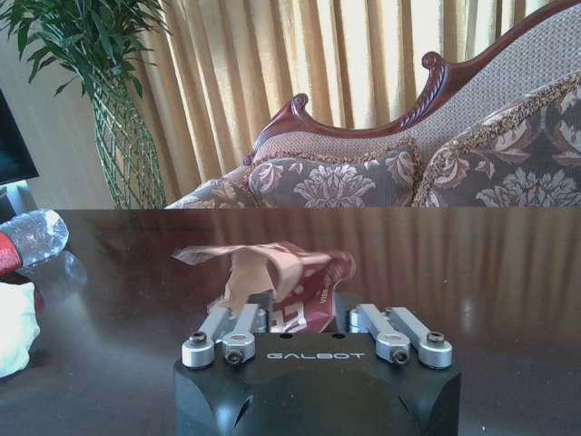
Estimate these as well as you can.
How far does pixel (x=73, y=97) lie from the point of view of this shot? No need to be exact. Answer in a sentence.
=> Measured from the camera, pixel (x=73, y=97) is 2.5m away.
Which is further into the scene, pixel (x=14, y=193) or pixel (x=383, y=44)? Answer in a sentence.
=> Between pixel (x=14, y=193) and pixel (x=383, y=44), the greater distance from the camera belongs to pixel (x=14, y=193).
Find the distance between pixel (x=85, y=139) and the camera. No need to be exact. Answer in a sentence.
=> The depth of pixel (x=85, y=139) is 2.6m.
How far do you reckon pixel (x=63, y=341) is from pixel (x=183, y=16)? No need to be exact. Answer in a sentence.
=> Taking depth into account, pixel (x=63, y=341) and pixel (x=183, y=16) are 2.4m apart.
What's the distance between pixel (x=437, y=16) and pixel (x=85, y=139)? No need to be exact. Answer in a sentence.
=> The 3D distance between pixel (x=437, y=16) and pixel (x=85, y=139) comes to 2.4m.
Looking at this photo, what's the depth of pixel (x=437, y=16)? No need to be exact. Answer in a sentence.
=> From the look of it, pixel (x=437, y=16) is 1.7m from the camera.
